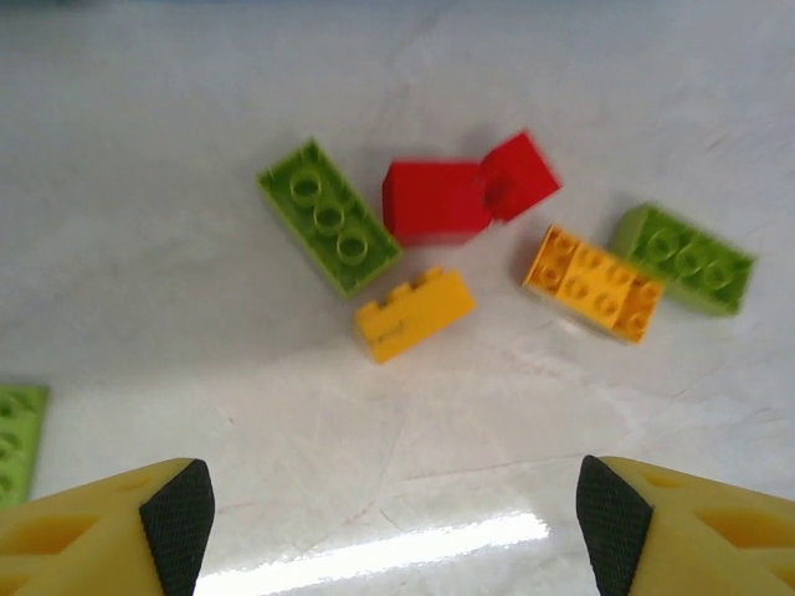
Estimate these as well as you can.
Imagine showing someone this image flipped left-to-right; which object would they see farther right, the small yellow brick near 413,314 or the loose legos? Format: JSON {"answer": "the small yellow brick"}
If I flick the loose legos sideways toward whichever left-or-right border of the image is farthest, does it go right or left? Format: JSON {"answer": "left"}
